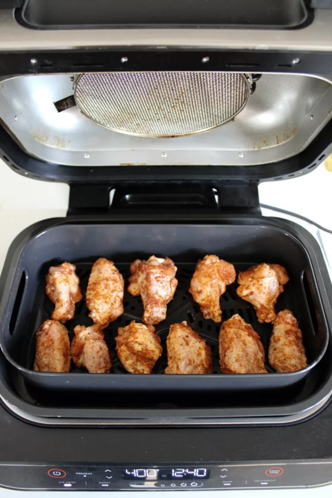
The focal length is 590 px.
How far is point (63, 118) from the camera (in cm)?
70.7
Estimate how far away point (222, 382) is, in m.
0.58
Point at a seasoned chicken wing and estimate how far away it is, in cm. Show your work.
Position in the image: (211, 285)
Endpoints: (206, 319), (215, 256)
Size in pixels = √((215 - 206)² + (319 - 256)²) = 64 px
True size ≈ 7.7 cm
Depth = focal length × true size / size in pixels = 590 × 7.7 / 64 = 71.0 cm
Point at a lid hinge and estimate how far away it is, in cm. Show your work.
Position in the image: (165, 197)
Endpoints: (69, 199), (257, 197)
Size in pixels = √((257 - 69)² + (199 - 197)²) = 188 px
True size ≈ 23.9 cm
Depth = focal length × true size / size in pixels = 590 × 23.9 / 188 = 75.0 cm
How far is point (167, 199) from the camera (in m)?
0.77
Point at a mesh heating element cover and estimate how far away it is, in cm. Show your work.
Position in the image: (161, 101)
Endpoints: (76, 102), (248, 98)
Size in pixels = √((248 - 76)² + (102 - 98)²) = 172 px
True size ≈ 19.2 cm
Depth = focal length × true size / size in pixels = 590 × 19.2 / 172 = 65.9 cm
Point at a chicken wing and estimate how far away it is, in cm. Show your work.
Position in the image: (153, 286)
Endpoints: (152, 256), (154, 325)
Size in pixels = √((154 - 152)² + (325 - 256)²) = 69 px
True size ≈ 8.3 cm
Depth = focal length × true size / size in pixels = 590 × 8.3 / 69 = 71.0 cm
